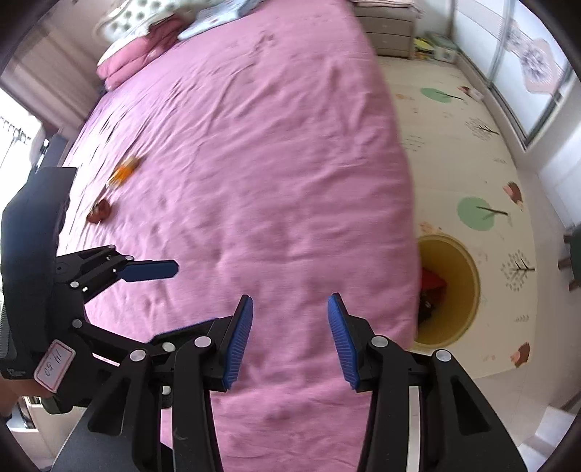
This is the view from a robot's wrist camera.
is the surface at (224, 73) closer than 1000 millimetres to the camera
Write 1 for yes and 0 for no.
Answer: 1
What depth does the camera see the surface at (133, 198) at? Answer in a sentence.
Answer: I'd estimate 429 millimetres.
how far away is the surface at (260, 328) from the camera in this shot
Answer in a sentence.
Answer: It's roughly 275 millimetres from the lens.
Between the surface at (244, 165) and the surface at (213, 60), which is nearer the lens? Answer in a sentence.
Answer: The surface at (244, 165) sits closer.
